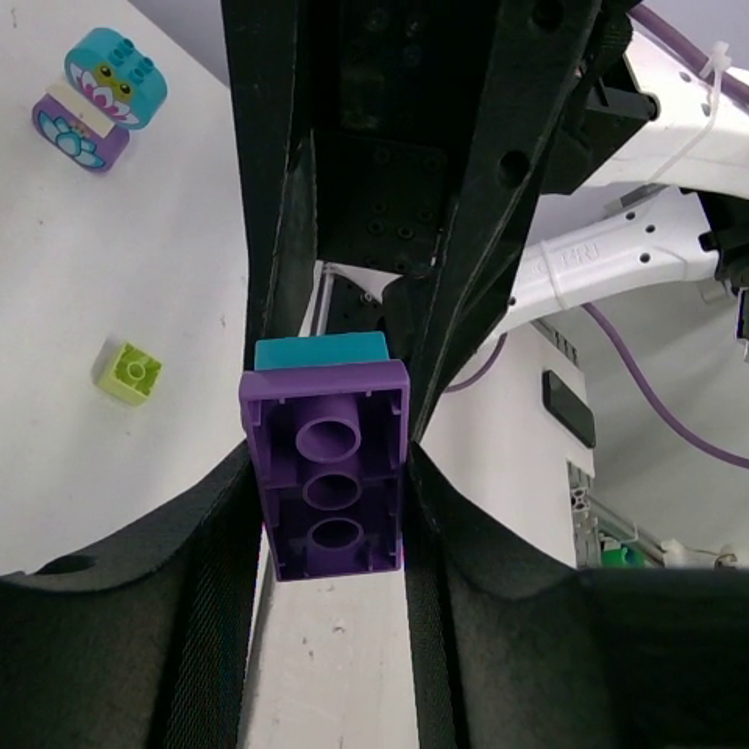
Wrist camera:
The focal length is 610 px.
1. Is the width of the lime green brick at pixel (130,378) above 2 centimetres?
Yes.
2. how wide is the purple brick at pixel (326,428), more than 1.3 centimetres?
Yes.
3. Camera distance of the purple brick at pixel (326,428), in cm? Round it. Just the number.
12
